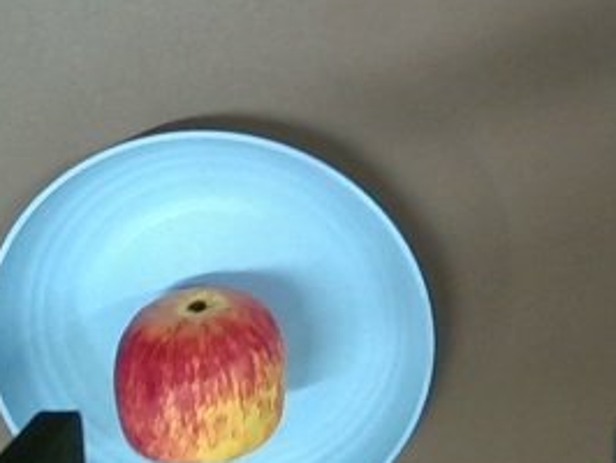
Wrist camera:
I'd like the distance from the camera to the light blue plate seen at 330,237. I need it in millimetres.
411 mm
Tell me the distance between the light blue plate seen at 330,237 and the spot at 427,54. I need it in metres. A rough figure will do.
0.09 m
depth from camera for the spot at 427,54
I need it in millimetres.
385 mm
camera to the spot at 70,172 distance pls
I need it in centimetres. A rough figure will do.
39 cm
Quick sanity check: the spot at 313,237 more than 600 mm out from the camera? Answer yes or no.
No
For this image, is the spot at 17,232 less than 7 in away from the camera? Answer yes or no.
No
